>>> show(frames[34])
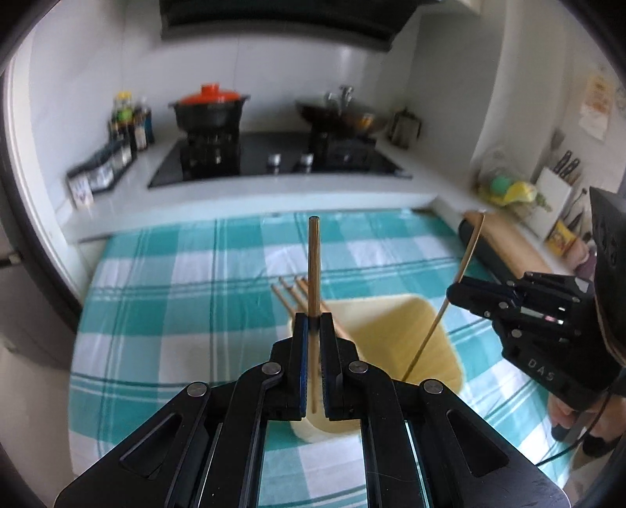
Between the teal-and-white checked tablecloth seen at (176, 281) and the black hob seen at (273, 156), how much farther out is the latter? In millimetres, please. 204
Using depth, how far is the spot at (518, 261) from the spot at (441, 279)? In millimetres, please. 224
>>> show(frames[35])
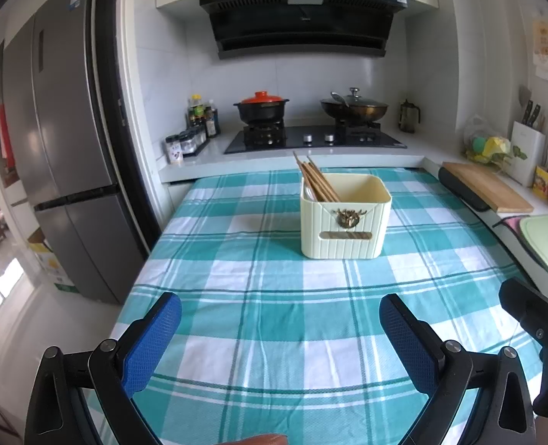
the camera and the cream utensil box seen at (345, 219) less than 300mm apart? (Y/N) N.
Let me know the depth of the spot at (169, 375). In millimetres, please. 261
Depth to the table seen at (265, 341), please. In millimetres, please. 310
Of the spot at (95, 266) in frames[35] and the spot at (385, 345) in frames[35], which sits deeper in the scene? spot at (95, 266) in frames[35]
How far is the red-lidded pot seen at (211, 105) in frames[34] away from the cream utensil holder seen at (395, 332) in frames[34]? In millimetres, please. 657
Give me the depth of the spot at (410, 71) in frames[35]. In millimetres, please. 998
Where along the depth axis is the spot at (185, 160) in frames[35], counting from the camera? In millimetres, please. 880
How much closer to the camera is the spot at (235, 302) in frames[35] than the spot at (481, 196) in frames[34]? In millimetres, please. 328
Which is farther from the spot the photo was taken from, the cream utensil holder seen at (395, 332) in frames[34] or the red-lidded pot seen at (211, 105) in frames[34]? red-lidded pot
